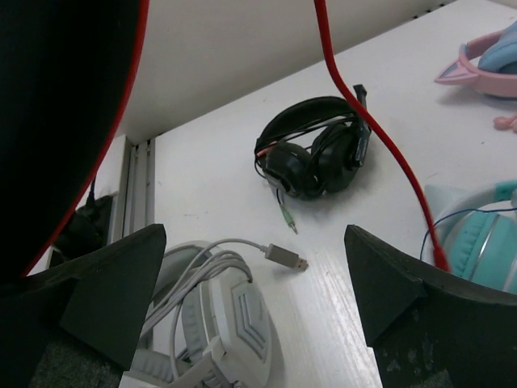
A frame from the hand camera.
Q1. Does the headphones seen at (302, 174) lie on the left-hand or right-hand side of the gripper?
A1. right

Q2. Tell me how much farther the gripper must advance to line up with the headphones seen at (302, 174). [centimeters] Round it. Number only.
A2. 17

